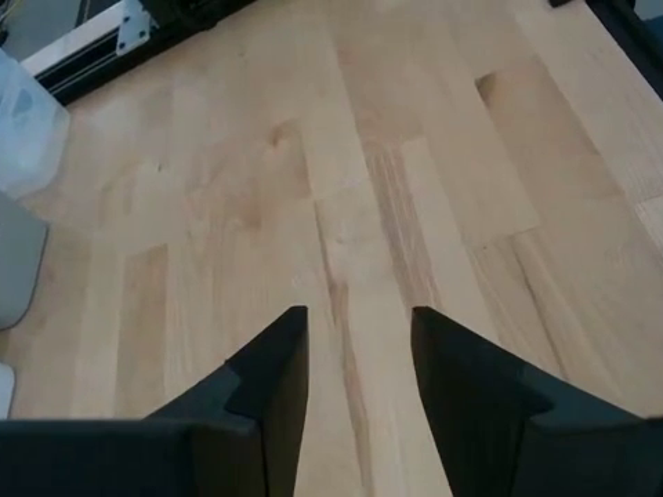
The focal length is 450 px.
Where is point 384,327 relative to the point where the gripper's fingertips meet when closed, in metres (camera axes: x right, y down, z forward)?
(0.026, 0.030, 0.174)

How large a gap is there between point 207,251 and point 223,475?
0.338 m

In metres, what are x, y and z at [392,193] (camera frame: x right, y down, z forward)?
(0.044, -0.039, 0.324)

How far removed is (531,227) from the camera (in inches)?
10.87

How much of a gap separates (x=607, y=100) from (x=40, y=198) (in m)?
0.564

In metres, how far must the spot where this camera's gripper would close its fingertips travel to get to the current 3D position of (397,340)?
0.175

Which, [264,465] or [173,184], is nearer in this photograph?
[264,465]

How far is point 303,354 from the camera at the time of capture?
0.091m

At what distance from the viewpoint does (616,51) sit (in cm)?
30.5

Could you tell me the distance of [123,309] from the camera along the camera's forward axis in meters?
0.380

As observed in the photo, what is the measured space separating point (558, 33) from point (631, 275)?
192 mm

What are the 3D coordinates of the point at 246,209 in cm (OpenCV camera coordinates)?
(-7.2, -3.3, 37.4)

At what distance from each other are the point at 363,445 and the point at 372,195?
0.170 meters

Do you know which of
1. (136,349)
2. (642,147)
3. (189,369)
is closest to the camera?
(642,147)

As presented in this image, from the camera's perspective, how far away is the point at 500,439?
0.212ft

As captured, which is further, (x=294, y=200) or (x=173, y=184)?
(x=173, y=184)

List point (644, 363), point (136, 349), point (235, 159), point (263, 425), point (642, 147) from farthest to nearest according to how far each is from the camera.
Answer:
point (235, 159), point (136, 349), point (642, 147), point (644, 363), point (263, 425)

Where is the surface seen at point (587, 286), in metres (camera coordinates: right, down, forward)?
(0.142, 0.021, 0.250)

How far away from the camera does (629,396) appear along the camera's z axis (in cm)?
22.1

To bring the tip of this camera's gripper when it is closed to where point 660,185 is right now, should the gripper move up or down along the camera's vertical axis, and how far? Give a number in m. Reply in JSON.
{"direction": "up", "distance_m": 0.056}

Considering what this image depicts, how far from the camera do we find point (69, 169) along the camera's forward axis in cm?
51.3

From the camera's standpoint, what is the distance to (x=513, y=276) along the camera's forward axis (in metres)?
0.267

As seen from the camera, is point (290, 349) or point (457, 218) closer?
point (290, 349)

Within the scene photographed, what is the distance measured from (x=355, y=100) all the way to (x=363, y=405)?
9.69 inches

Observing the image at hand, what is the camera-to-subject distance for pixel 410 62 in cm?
37.4

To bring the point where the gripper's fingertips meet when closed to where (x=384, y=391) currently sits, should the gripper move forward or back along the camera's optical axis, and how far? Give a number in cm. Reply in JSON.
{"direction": "forward", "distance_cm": 15.7}

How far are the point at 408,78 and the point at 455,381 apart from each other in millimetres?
333
